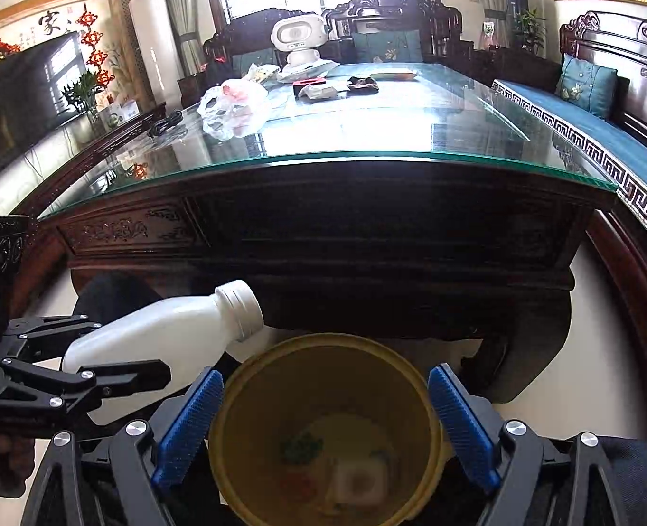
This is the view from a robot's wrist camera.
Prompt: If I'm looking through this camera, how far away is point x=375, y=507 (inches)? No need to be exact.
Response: 14 inches

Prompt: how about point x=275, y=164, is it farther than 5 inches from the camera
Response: yes

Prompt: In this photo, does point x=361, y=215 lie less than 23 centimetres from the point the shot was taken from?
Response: no

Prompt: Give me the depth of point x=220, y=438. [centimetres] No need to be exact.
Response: 30 centimetres

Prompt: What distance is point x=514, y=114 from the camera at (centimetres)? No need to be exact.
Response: 34 centimetres

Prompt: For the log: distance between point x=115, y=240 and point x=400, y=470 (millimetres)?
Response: 637 millimetres

